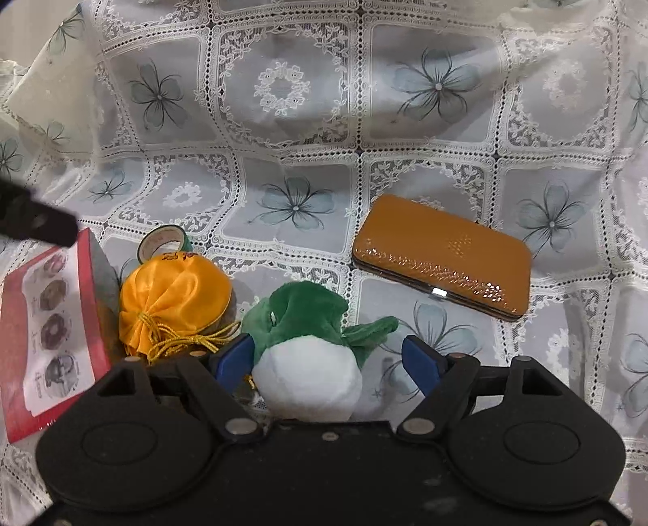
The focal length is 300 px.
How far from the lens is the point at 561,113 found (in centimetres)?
16.8

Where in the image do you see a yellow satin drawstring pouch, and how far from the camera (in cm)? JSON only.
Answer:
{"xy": [174, 300], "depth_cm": 16.0}

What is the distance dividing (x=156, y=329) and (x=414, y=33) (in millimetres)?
270

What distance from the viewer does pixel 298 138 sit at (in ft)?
0.782

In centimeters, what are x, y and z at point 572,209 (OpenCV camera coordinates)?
(21.6, -5.6, 20.7)

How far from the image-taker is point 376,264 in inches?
9.23

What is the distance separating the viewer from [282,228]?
270mm

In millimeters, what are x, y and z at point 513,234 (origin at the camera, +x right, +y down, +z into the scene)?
(169, -35, 246)

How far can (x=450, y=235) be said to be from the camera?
242 mm

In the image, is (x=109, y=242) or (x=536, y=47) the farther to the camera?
(x=109, y=242)

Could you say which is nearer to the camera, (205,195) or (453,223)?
(453,223)

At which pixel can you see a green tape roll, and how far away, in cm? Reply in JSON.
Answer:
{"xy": [162, 243], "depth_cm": 24.5}

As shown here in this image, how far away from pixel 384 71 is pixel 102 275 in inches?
10.26

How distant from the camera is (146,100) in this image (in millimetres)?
221

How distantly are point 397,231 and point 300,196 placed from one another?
106 millimetres

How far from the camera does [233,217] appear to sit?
0.911 ft

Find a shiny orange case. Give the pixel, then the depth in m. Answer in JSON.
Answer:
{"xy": [442, 267], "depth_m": 0.225}

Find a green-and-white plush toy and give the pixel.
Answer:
[308,352]

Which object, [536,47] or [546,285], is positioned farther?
[546,285]

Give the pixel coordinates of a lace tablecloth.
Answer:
(296, 101)

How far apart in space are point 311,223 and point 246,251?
6.6 centimetres
